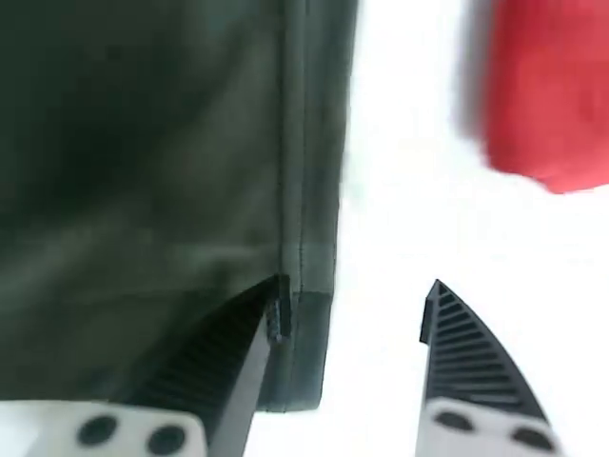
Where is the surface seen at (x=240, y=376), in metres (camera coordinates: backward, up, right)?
(-0.092, -0.032, -0.016)

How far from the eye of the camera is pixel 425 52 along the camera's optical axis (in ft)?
0.37

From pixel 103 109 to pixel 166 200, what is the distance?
0.103 feet

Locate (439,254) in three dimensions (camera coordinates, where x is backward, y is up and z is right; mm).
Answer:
(-149, -9, 43)

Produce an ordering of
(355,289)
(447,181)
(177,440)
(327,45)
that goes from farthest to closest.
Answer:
(355,289)
(447,181)
(327,45)
(177,440)

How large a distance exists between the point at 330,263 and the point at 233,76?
69mm

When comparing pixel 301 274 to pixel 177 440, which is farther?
pixel 301 274

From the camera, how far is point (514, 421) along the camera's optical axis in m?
0.08

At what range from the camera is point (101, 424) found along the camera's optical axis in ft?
0.24

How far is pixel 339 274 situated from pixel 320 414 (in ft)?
0.28

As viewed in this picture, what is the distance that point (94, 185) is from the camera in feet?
0.44

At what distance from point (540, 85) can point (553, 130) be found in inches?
0.45

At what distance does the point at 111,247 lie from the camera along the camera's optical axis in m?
0.14

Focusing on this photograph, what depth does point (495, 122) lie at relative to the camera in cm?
11.0

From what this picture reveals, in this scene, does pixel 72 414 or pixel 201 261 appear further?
pixel 201 261

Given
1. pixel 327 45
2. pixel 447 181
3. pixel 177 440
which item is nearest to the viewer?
pixel 177 440

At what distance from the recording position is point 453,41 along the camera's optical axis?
0.11 m

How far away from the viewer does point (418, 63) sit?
0.374ft

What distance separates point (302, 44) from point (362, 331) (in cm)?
10.9

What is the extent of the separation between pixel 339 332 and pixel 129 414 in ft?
0.35

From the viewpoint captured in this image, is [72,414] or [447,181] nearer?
[72,414]

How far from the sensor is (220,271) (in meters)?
0.15

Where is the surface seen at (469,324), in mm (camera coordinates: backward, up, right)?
(-106, -23, 38)
